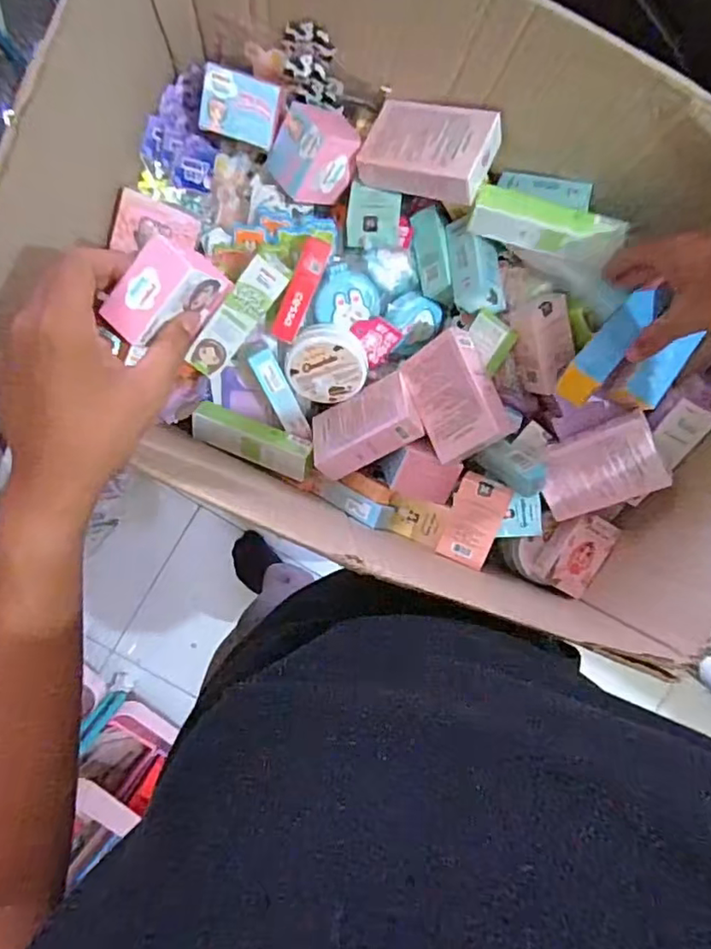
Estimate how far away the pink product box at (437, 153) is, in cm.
50.6
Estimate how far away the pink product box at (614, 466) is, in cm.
54.3
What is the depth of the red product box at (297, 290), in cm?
54.2
